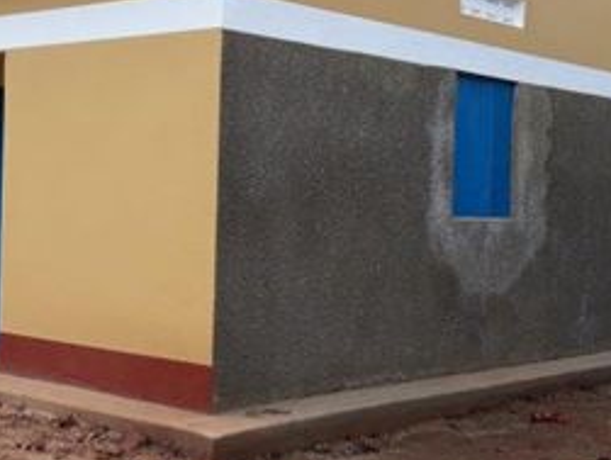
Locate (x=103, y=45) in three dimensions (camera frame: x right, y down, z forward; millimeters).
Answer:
(-1349, -1236, 7890)

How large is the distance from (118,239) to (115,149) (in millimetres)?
594

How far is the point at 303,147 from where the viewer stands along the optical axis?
7931 millimetres

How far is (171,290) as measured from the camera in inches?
295

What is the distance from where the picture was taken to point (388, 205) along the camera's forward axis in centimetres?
870

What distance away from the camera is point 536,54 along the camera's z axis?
34.3ft

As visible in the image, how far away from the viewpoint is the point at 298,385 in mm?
7976

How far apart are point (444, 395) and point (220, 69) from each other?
9.67ft

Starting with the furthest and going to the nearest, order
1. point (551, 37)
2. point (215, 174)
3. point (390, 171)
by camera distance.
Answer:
point (551, 37) > point (390, 171) > point (215, 174)

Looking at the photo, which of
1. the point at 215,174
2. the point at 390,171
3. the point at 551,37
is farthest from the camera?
the point at 551,37

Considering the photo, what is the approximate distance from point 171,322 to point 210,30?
72.3 inches

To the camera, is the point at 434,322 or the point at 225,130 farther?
the point at 434,322

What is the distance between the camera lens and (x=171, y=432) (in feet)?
22.9

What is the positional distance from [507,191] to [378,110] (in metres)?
2.05

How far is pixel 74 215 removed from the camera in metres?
8.06

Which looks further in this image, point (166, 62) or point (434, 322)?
point (434, 322)

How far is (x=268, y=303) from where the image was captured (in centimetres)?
770

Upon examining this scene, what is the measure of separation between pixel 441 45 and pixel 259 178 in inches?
94.0

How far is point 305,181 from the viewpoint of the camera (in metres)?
7.96

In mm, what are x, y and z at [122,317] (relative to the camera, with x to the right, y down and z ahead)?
(-1197, 574, 7803)

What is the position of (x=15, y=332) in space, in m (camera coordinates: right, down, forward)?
(-2.08, 0.73, 8.49)

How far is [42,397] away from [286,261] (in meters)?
1.82

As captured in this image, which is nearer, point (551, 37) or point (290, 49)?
point (290, 49)
